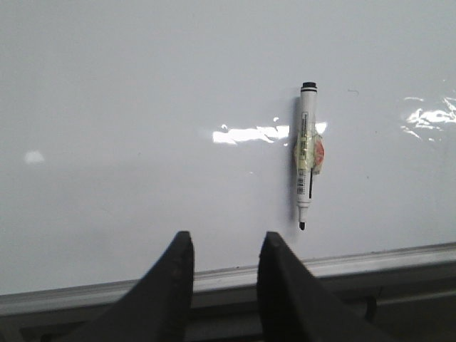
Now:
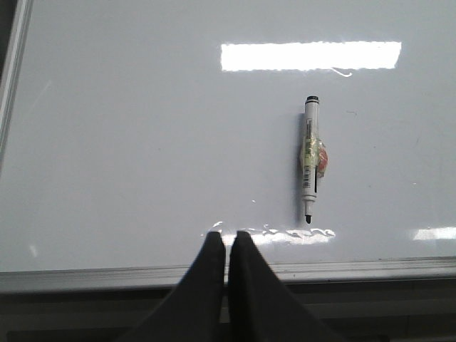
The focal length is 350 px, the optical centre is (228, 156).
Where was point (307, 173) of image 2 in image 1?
[301, 177]
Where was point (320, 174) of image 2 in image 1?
[315, 174]
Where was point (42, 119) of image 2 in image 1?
[1, 128]
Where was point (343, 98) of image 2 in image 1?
[345, 75]
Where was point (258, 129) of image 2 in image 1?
[248, 122]
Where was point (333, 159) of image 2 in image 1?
[330, 151]
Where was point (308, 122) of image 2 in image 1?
[304, 116]
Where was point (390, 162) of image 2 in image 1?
[392, 150]
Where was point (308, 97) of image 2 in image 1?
[305, 84]
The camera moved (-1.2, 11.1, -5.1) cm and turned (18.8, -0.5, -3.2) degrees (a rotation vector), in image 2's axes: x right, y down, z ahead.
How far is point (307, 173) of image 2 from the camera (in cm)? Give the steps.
Same point in image 1: (301, 177)
Lens distortion: small
Corrected for the turn = (301, 177) rotated by (-18.8, 0.5, 3.2) degrees = (305, 304)
Parallax in y = 304 - 173 = 131 px
Pixels from centre = 304 - 156 = 148 px
Depth = (focal length · move down - pixels from centre · move ahead) / parallax = (350 · 11.1 - 148 · (-5.1)) / 131 = (3885 - (-754.8)) / 131 = 4639.8 / 131 = 35.4 cm
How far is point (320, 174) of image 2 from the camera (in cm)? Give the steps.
Same point in image 1: (315, 174)
Lens distortion: small
Corrected for the turn = (315, 174) rotated by (-18.8, 0.5, 3.2) degrees = (321, 301)
Parallax in y = 301 - 174 = 127 px
Pixels from centre = 301 - 156 = 145 px
Depth = (focal length · move down - pixels from centre · move ahead) / parallax = (350 · 11.1 - 145 · (-5.1)) / 127 = (3885 - (-739.5)) / 127 = 4624.5 / 127 = 36.4 cm
